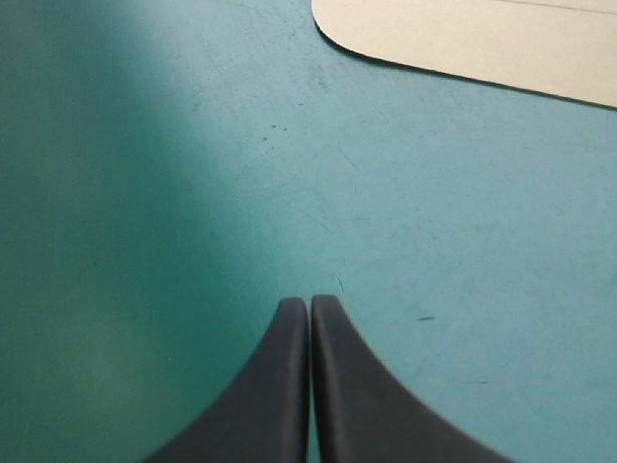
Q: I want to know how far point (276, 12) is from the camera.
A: approximately 453 millimeters
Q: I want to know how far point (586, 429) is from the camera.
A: approximately 236 millimeters
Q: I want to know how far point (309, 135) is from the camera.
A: approximately 362 millimeters
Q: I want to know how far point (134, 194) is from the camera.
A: approximately 358 millimeters
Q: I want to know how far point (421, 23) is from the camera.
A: approximately 410 millimeters
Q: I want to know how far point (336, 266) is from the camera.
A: approximately 301 millimeters
